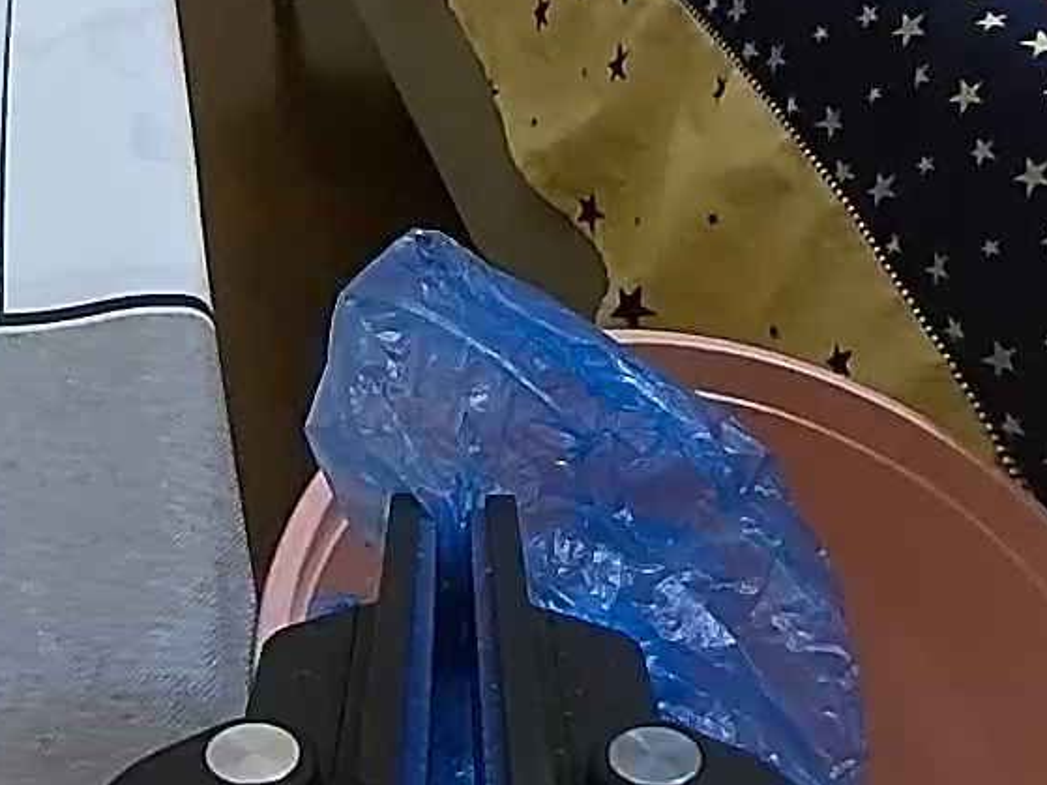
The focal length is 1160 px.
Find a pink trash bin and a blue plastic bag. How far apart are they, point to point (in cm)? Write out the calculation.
Pink trash bin: pixel (1012, 679), depth ≈ 30.4 cm
Blue plastic bag: pixel (459, 383), depth ≈ 13.6 cm
Gap in the image plane ≈ 20.5 cm
Depth gap = 30.4 - 13.6 = 16.8 cm
Distance = √(gap in the image plane² + depth gap²) = √(20.5² + 16.8²) = 26.5 cm
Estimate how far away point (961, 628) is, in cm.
32.0
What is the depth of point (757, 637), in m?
0.123
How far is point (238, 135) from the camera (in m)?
1.078
